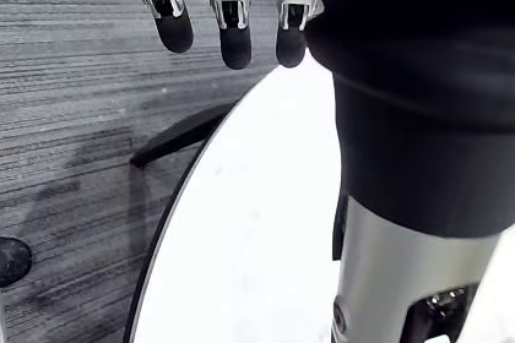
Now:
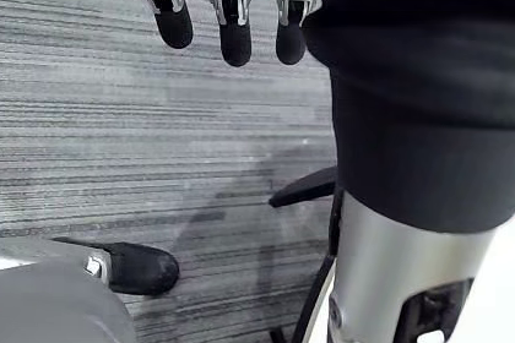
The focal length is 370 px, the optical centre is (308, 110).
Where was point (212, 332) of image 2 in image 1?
[87, 304]
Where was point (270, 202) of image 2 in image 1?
[132, 162]
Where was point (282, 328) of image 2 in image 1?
hidden
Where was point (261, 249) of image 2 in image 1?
[129, 211]
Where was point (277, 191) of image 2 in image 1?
[139, 148]
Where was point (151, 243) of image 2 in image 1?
out of view
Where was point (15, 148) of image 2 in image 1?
out of view
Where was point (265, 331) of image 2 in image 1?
hidden
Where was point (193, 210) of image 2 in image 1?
[37, 186]
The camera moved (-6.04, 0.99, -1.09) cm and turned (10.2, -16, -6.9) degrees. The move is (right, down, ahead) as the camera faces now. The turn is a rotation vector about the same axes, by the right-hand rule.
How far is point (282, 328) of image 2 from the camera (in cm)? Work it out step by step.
In image 1: hidden, so can't triangulate
Depth by eye ≈ 64.0 cm
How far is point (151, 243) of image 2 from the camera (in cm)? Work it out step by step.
In image 1: out of view, so can't triangulate
Depth by eye ≈ 59.8 cm
